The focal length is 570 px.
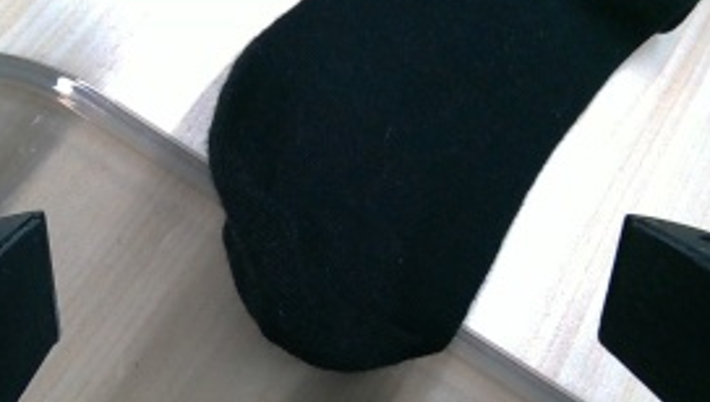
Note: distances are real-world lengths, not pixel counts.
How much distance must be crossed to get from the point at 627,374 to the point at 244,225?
0.108 m

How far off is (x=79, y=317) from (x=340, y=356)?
2.40 inches

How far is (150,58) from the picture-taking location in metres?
0.144

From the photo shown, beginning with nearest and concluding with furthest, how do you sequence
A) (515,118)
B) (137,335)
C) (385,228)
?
(137,335) < (385,228) < (515,118)

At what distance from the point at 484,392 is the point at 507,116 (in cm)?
7.7

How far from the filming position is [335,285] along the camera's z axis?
13.9 cm

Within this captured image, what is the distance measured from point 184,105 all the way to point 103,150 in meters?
0.023

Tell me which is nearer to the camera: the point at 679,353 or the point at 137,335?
the point at 679,353

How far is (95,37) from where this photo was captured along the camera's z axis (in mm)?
141

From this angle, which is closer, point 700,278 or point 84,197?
point 700,278

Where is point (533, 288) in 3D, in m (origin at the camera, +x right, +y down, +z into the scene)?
(0.047, 0.023, 0.156)

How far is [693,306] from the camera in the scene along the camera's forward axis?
0.080 m

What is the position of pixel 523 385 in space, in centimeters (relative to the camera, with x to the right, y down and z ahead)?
(4.2, 4.6, 14.5)

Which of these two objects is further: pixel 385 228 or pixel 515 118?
pixel 515 118

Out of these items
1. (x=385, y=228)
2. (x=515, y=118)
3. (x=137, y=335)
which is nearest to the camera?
(x=137, y=335)

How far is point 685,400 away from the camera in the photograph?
3.20 inches

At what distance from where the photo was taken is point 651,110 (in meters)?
0.185

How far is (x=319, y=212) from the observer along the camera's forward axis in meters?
0.143

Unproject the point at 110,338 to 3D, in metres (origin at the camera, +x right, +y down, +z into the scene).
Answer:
(-0.055, 0.031, 0.121)

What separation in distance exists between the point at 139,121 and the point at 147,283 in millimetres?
41

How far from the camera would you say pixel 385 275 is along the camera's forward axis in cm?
14.3

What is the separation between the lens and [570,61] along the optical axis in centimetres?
18.1
